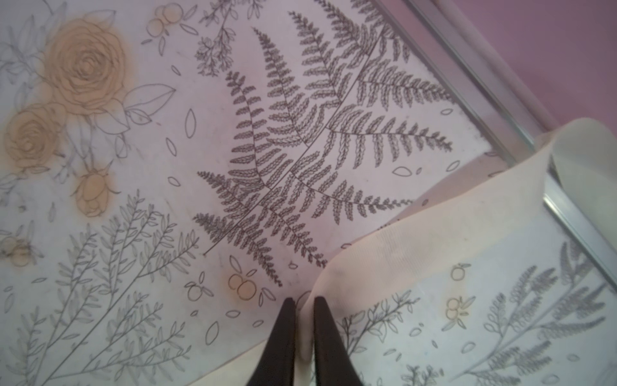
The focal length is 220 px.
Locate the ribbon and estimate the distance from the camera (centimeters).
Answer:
(434, 227), 9.5 centimeters

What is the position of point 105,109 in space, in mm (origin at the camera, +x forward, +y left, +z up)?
(103, 94, 35)

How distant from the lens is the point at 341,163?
98 millimetres

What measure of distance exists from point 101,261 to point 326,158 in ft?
0.377

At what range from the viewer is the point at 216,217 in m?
0.100

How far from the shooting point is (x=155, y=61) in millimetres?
102

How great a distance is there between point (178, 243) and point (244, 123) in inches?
2.39

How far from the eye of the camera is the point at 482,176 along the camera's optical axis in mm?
96

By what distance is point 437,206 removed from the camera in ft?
0.313

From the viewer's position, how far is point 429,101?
97 mm

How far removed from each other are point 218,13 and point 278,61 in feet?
0.117

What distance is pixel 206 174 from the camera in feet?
0.330

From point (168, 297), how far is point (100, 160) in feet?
0.225

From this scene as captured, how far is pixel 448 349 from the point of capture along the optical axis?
0.096 m

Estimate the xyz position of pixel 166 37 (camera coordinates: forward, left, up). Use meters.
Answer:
(0.102, 0.065, 0.066)
